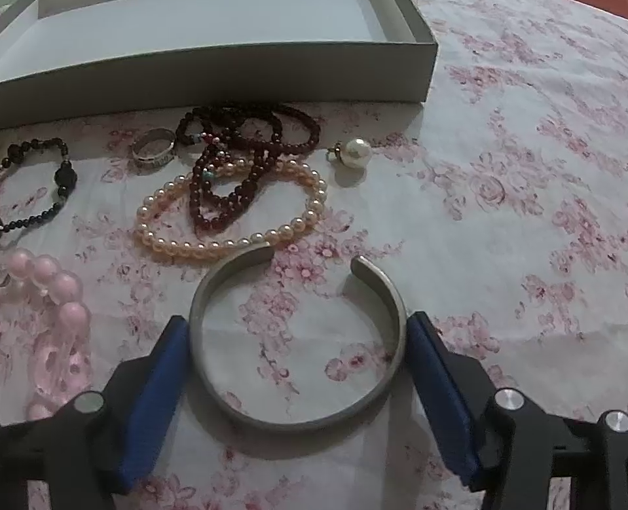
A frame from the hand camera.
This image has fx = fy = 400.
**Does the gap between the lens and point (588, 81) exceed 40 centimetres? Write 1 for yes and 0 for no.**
0

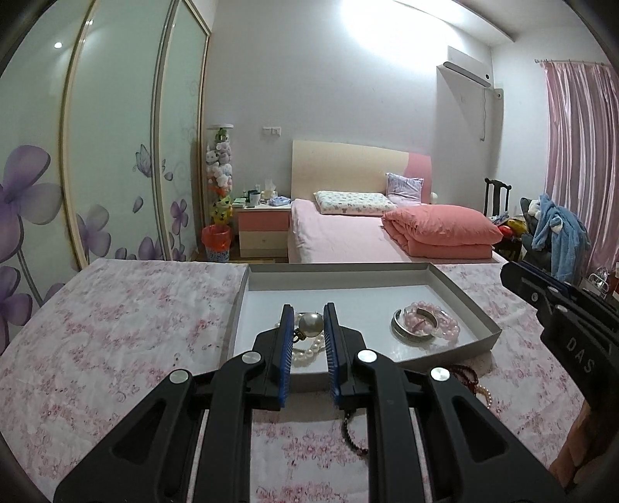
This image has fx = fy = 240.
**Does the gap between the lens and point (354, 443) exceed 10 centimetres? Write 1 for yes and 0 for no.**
1

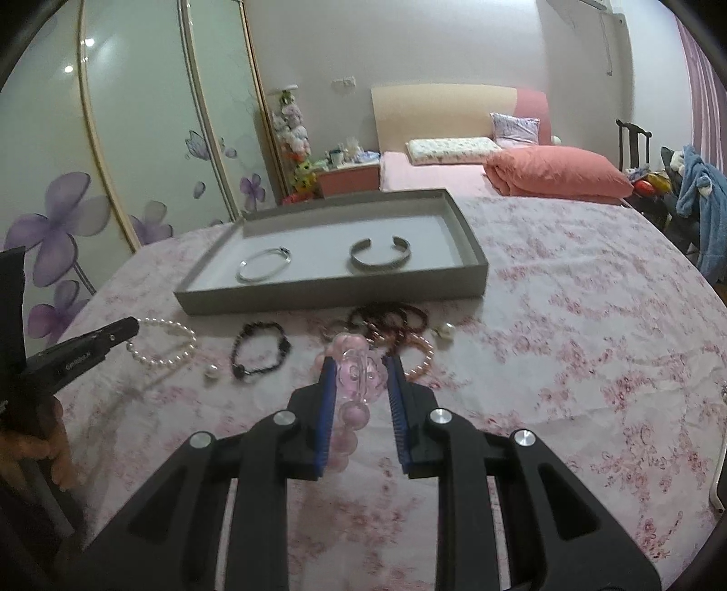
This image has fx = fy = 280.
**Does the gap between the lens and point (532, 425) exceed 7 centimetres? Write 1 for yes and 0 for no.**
1

